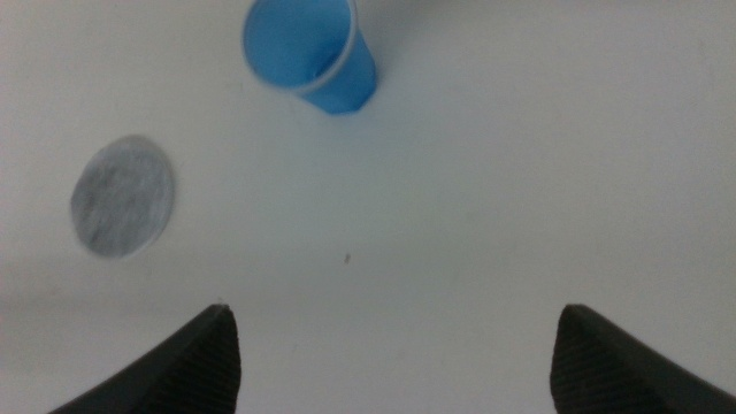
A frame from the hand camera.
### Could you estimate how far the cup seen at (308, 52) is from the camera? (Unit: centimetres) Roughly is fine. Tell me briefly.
The camera is 34 centimetres from the cup seen at (308, 52).

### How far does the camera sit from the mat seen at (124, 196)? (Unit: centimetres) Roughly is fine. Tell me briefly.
That's 41 centimetres.

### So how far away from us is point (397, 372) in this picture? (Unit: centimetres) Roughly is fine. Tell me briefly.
Around 32 centimetres.

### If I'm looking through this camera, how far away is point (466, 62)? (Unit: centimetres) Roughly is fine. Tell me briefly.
I'd say 34 centimetres.

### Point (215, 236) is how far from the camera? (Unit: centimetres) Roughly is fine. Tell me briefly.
Maybe 38 centimetres.

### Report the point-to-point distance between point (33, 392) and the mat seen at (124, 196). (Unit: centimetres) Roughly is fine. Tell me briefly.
That's roughly 17 centimetres.

